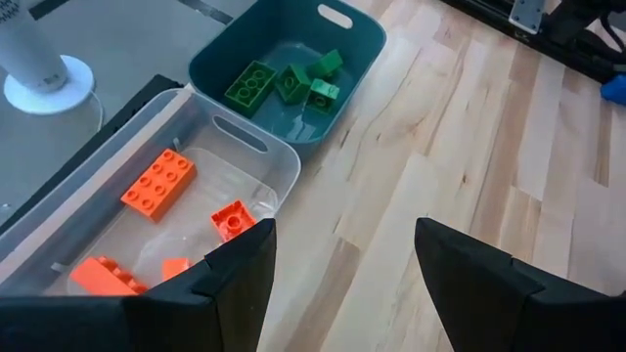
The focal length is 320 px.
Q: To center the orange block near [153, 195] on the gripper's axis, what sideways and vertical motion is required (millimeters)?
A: Left by 160 millimeters, down by 57 millimeters
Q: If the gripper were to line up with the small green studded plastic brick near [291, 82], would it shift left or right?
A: Left
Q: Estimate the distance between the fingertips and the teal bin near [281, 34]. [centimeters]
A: 38 centimeters
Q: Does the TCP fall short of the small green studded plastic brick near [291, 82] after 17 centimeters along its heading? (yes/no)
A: Yes
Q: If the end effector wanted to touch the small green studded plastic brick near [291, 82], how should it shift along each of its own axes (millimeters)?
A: Left by 40 millimeters, up by 35 millimeters, forward by 293 millimeters
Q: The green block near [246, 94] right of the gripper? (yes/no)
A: No
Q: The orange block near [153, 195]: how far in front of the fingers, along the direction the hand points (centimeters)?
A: 17 centimeters
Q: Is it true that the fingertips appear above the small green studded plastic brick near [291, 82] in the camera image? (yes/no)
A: No
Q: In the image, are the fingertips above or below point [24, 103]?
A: Below
